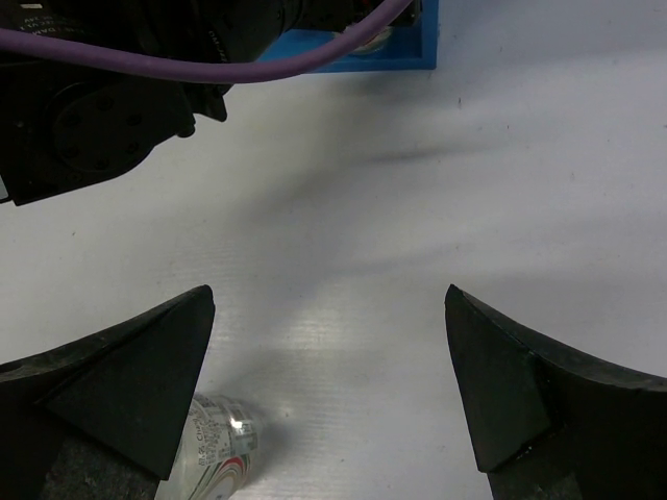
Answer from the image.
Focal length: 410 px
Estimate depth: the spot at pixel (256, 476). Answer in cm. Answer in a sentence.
The spot at pixel (256, 476) is at a depth of 26.1cm.
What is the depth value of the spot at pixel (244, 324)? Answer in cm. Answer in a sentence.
From where the picture was taken, the spot at pixel (244, 324) is about 29.6cm away.
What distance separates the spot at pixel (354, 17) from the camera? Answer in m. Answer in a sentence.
The range from the camera to the spot at pixel (354, 17) is 0.258m.
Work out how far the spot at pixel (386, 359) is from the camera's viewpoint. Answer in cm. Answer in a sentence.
The spot at pixel (386, 359) sits 27.0cm from the camera.
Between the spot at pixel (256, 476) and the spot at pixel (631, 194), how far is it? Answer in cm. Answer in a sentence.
The actual distance between the spot at pixel (631, 194) and the spot at pixel (256, 476) is close to 31.0cm.
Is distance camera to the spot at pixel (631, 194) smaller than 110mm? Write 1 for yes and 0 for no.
0
